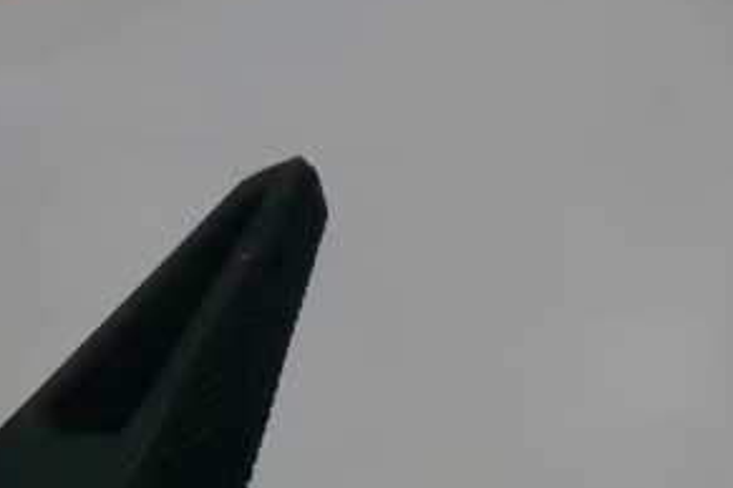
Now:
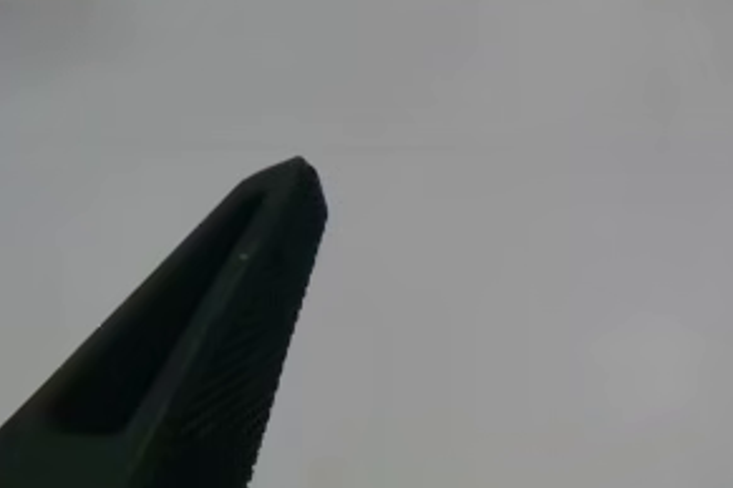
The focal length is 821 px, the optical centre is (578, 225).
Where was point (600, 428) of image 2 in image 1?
[603, 428]
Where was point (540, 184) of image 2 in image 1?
[542, 186]
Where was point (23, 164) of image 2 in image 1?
[29, 165]
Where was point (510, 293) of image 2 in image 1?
[512, 293]
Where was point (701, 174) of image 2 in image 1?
[703, 176]
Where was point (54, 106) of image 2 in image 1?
[59, 108]
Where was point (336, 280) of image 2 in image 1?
[340, 280]
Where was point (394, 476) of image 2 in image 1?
[398, 475]
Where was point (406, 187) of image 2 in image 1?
[410, 188]
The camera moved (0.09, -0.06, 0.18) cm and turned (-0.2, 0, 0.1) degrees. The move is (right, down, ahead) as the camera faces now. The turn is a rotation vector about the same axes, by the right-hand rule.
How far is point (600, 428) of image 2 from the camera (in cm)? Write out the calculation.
In image 1: (603, 428)
Lens distortion: small
Corrected for the turn = (603, 428) rotated by (0.2, 0, -0.1) degrees = (603, 425)
Disparity in x = 603 - 600 = 3 px, too small to triangulate
Depth by eye ≈ 24.9 cm
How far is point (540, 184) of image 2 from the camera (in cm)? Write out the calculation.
In image 1: (542, 186)
Lens distortion: small
Corrected for the turn = (542, 186) rotated by (0.2, 0, -0.1) degrees = (542, 183)
Disparity in x = 542 - 540 = 2 px, too small to triangulate
Depth by eye ≈ 32.9 cm
